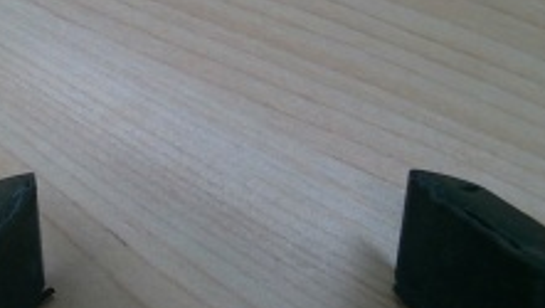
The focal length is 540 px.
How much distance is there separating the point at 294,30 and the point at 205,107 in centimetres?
3.4

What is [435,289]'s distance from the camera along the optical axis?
84 millimetres

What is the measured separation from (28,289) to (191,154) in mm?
50

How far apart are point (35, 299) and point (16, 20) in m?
0.077

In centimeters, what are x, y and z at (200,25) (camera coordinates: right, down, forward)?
(-1.9, -3.3, 13.9)

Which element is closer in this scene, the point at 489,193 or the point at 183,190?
the point at 489,193

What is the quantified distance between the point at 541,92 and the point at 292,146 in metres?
0.064

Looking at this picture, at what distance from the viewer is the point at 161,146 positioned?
0.386 ft

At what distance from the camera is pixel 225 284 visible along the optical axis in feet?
0.340

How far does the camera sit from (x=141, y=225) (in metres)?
0.107

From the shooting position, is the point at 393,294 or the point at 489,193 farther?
the point at 393,294

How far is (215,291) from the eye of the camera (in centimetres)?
10.3

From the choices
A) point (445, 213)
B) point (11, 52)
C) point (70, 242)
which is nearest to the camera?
point (445, 213)

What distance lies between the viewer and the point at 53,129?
0.380 feet

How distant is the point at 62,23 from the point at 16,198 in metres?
0.073

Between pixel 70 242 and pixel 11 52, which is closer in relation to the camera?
pixel 70 242

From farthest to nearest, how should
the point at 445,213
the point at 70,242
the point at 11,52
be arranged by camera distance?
the point at 11,52 > the point at 70,242 > the point at 445,213

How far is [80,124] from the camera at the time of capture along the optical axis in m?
0.117

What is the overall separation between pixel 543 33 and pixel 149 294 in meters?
0.121

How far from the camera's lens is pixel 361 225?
11.5cm

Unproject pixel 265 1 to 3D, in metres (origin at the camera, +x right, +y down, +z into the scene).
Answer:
(-0.003, -0.041, 0.146)

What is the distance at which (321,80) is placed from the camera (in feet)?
0.441

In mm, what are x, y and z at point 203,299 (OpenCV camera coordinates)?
(-13, 28, 101)
